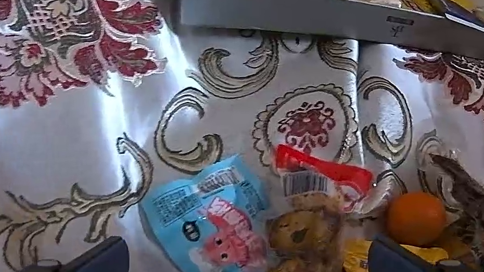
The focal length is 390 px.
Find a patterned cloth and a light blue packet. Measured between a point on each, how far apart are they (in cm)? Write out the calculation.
Patterned cloth: at (12, 92), depth ≈ 19.4 cm
Light blue packet: at (203, 218), depth ≈ 19.7 cm
Difference across the image ≈ 13.4 cm
Depth difference = 19.7 - 19.4 = 0.3 cm
Straight-line distance = sqrt(difference across the image^2 + depth difference^2) = sqrt(13.4^2 + 0.3^2) = 13.4 cm
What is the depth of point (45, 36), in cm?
22.4
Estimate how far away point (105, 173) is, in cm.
19.9
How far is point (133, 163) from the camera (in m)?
0.216
